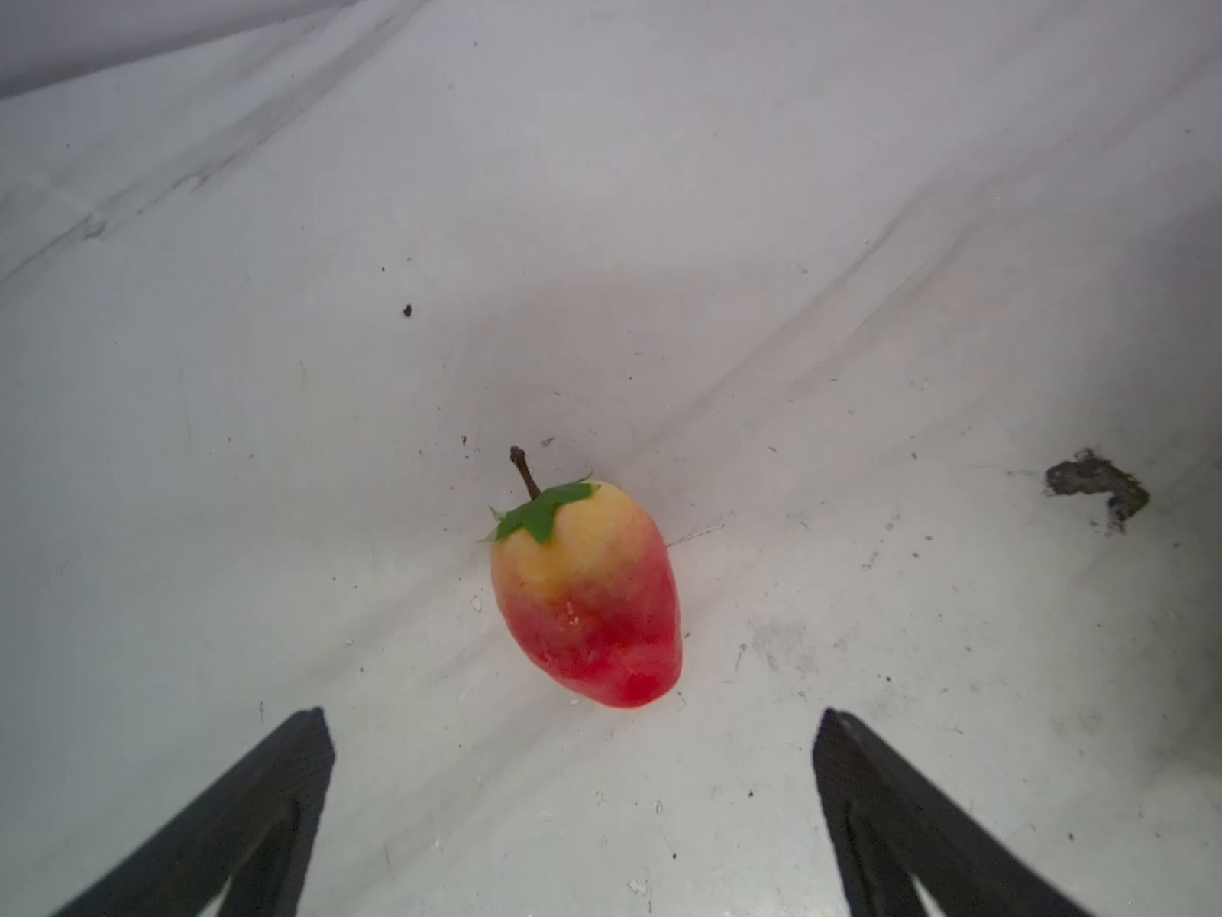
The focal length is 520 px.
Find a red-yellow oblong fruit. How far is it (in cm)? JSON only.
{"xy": [586, 590], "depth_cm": 15.1}
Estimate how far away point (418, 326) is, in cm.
22.5
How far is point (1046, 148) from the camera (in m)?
0.203
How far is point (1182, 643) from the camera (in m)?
0.169
